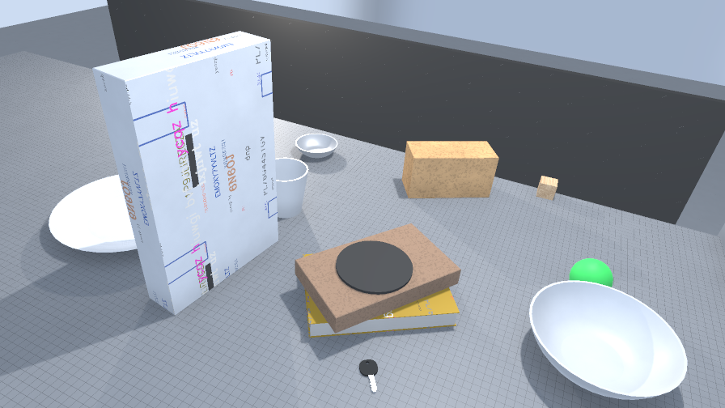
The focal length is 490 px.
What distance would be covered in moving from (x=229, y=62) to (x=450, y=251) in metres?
0.432

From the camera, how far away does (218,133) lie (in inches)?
22.59

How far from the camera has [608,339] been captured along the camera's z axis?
2.072 ft

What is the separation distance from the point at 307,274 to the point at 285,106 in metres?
0.988

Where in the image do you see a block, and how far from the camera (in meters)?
(547, 188), 0.906 meters

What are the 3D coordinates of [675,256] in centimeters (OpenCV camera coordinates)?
(51.2, 8.5, 79.7)

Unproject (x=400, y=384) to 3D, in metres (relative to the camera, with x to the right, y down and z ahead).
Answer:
(0.043, 0.208, 0.562)

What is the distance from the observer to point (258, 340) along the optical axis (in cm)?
60.0

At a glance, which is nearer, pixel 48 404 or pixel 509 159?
pixel 48 404

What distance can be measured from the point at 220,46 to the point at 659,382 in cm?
62.9

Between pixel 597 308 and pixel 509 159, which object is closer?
pixel 597 308

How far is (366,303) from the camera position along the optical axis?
591 mm

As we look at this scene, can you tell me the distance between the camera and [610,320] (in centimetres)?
64.2

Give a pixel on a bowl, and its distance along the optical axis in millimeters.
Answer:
(316, 145), 1026 millimeters

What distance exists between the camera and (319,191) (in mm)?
889

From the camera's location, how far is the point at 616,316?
0.640 m

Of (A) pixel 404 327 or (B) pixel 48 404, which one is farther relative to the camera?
(A) pixel 404 327

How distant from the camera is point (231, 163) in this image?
2.002 feet

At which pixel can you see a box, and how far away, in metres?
[366,306], 0.588 metres

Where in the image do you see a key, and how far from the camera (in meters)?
(369, 371), 0.569 meters

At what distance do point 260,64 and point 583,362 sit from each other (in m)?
0.538
